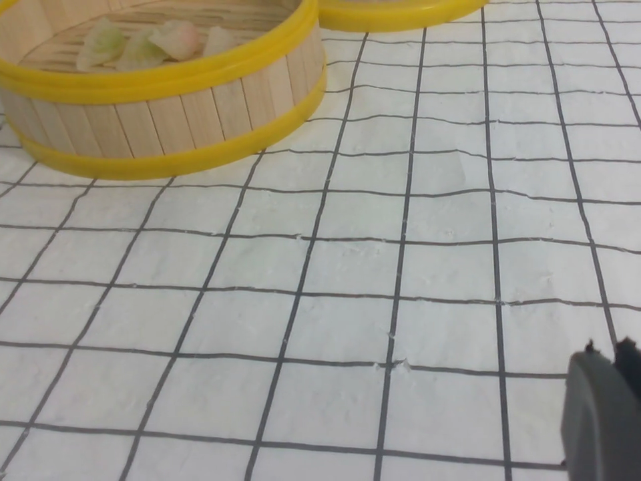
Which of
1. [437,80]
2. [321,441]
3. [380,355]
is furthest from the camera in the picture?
[437,80]

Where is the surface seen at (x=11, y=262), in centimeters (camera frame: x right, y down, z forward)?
(-16.4, 1.2, 34.1)

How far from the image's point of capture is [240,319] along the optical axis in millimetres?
291

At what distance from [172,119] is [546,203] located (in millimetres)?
219

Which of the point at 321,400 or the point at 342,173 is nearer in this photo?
the point at 321,400

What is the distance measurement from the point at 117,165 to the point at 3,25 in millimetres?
151

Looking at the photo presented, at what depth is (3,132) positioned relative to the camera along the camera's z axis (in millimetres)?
447

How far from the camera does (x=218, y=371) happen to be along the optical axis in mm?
270

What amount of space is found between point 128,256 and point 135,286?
0.084ft

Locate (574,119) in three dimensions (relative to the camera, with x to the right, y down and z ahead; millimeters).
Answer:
(166, -79, 386)

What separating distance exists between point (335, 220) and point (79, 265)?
0.452 feet

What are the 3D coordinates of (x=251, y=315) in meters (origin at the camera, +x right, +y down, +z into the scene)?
(-0.033, 0.036, 0.293)

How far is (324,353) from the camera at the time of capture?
0.27m

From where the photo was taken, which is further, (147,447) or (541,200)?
(541,200)

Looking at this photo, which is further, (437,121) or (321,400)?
(437,121)

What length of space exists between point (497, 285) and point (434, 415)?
7.9 cm

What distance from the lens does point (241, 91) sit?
36.7cm

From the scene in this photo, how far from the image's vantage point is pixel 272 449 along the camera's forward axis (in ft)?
0.78

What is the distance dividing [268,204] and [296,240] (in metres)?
0.04

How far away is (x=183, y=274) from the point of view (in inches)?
12.57

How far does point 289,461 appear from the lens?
0.23 metres

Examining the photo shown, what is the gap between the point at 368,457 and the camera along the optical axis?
231 millimetres

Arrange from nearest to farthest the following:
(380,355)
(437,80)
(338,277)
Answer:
(380,355)
(338,277)
(437,80)
